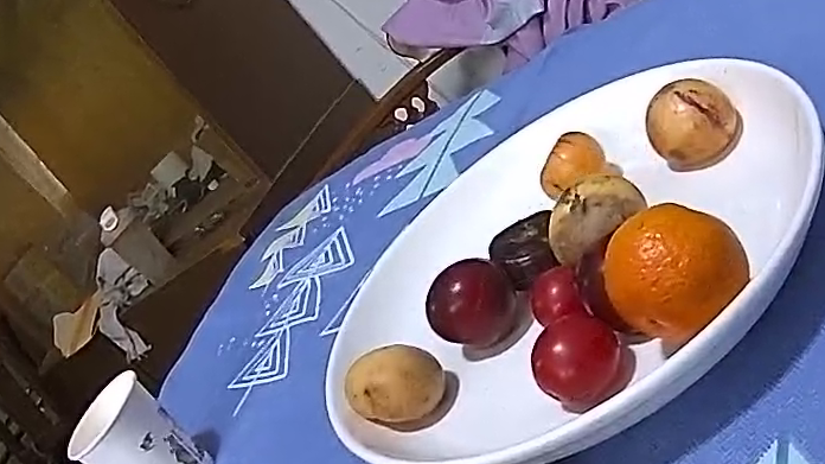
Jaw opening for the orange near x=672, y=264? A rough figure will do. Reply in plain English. I'd estimate 5 cm.
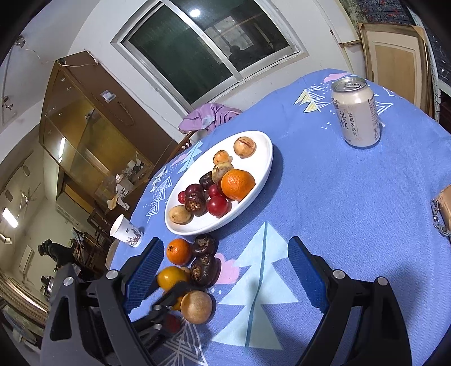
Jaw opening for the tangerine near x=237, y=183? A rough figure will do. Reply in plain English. I'd estimate 4 cm.
